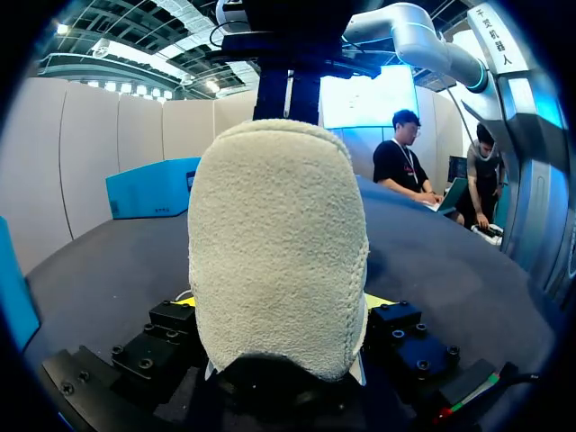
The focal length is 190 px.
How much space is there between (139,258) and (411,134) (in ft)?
4.972

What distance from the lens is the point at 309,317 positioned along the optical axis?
0.047 meters

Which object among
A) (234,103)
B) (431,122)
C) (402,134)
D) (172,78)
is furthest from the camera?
(172,78)

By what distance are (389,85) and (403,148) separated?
76.7cm

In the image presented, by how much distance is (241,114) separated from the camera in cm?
233.0

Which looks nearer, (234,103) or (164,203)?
(164,203)

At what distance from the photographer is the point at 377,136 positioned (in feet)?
5.964

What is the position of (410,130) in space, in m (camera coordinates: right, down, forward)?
(0.866, -0.628, 1.005)

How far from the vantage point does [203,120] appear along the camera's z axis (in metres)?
2.332

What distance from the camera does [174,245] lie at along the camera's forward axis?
0.863 feet

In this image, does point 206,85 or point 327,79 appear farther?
point 206,85

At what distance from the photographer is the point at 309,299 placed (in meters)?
0.048

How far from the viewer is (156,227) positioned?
1.145ft

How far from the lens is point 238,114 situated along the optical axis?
234.1cm

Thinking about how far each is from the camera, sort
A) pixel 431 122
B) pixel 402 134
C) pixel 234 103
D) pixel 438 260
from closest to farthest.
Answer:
pixel 438 260 → pixel 402 134 → pixel 431 122 → pixel 234 103

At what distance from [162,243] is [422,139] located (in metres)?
2.585

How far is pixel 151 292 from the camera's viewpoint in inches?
6.02

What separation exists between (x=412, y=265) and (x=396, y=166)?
46.04 inches

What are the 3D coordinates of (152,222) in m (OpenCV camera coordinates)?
(-0.326, 0.006, 0.383)

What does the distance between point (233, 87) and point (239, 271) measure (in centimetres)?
615.3

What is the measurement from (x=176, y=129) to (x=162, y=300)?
8.940ft

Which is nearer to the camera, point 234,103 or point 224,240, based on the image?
point 224,240

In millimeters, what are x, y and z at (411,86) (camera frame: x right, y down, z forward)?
(1134, -1207, 1113)
